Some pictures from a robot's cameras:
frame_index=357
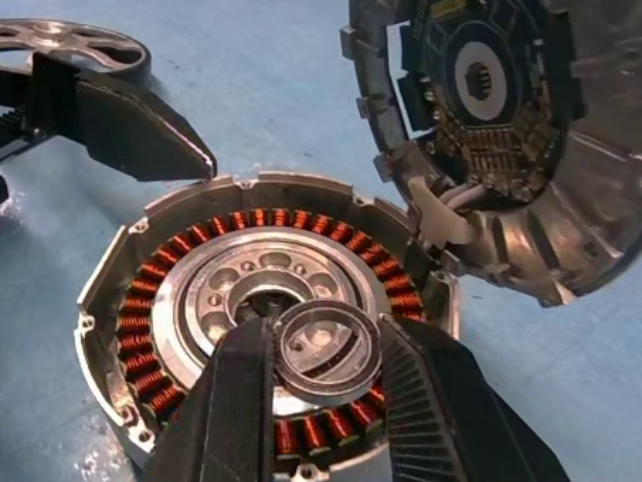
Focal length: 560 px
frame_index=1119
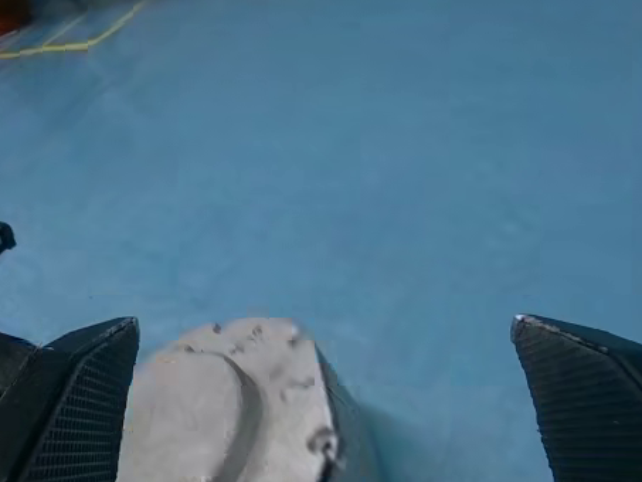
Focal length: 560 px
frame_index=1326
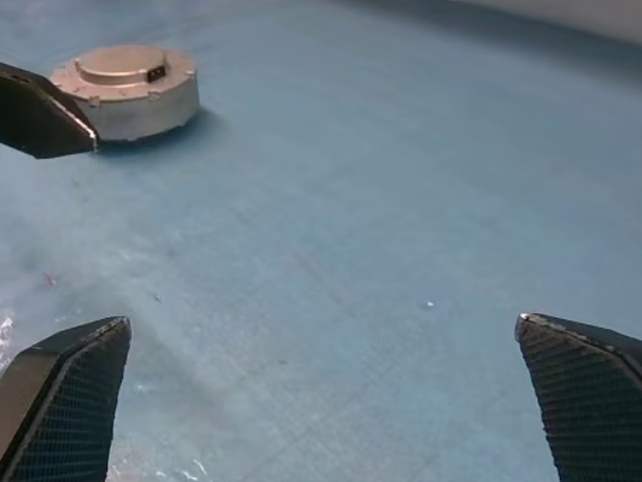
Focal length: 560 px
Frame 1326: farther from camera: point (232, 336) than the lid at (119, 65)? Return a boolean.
false
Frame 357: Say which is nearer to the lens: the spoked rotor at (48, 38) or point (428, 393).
point (428, 393)
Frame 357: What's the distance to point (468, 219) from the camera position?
about 13.8 centimeters
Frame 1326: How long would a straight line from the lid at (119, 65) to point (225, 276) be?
about 19.4 centimeters
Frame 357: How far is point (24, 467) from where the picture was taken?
about 13.8 centimeters
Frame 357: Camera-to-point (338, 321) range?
about 13.6 centimeters
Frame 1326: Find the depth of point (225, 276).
about 27.9 centimeters
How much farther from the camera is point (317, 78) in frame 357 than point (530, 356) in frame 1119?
17.5 centimeters
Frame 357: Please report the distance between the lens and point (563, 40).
about 9.6 centimeters
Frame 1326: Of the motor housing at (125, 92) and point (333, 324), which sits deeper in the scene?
the motor housing at (125, 92)
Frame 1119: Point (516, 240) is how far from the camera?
about 24.9 centimeters
